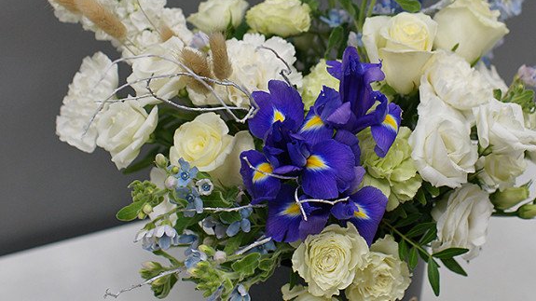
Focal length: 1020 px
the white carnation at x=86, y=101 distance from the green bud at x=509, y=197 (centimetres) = 30.8
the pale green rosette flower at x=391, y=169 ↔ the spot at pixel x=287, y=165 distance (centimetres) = 7.2
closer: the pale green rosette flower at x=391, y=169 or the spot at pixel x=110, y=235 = pale green rosette flower at x=391, y=169
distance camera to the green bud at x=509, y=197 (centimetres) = 72.1
